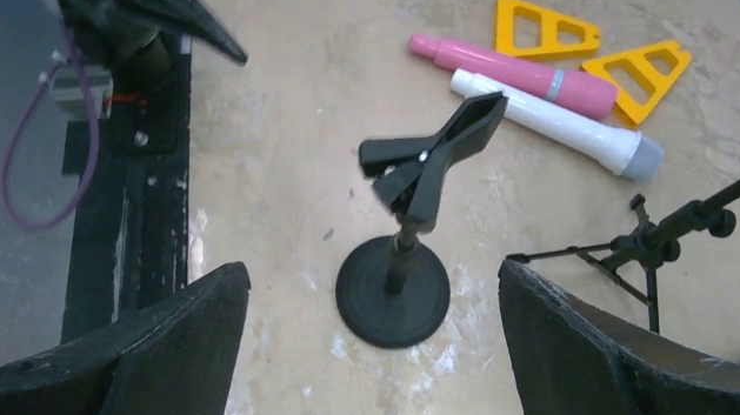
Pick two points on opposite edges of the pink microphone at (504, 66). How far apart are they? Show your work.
Physical span ≈ 23.2 cm
Edge pixels: (412, 36), (613, 103)
Span in pixels = √((613 - 412)² + (103 - 36)²) = 212 px
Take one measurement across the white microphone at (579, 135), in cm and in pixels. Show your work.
Physical span ≈ 22.8 cm
Edge pixels: (452, 90), (659, 164)
Span in pixels = √((659 - 452)² + (164 - 90)²) = 220 px
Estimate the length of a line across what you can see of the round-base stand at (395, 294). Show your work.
Physical span ≈ 10.8 cm
Edge pixels: (336, 283), (448, 304)
Span in pixels = √((448 - 336)² + (304 - 283)²) = 114 px
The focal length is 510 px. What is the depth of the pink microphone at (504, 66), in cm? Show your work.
Depth = focal length × physical span / span in pixels = 510 × 23.2 / 212 = 55.8 cm
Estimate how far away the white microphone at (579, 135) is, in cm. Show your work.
Depth = focal length × physical span / span in pixels = 510 × 22.8 / 220 = 52.9 cm
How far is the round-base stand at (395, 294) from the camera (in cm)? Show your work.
Depth = focal length × physical span / span in pixels = 510 × 10.8 / 114 = 48.3 cm
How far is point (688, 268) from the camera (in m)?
0.52
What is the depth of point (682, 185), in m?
0.55
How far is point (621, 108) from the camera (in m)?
0.57
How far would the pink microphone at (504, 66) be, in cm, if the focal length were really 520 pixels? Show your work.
Depth = focal length × physical span / span in pixels = 520 × 23.2 / 212 = 56.9 cm
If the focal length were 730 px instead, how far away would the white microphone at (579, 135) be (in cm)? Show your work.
Depth = focal length × physical span / span in pixels = 730 × 22.8 / 220 = 75.7 cm
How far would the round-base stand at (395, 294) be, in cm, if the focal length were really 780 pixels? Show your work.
Depth = focal length × physical span / span in pixels = 780 × 10.8 / 114 = 73.9 cm
